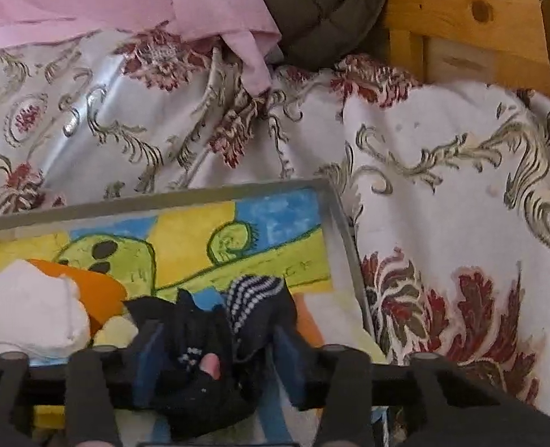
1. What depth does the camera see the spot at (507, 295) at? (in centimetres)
Around 19.6 cm
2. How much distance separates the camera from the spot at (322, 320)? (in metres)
Around 0.184 m
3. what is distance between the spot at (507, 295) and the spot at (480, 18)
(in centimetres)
Around 30.8 cm
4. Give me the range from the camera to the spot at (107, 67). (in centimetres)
Around 45.5 cm
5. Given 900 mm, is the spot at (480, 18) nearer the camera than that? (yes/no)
Yes
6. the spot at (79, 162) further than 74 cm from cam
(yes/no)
No
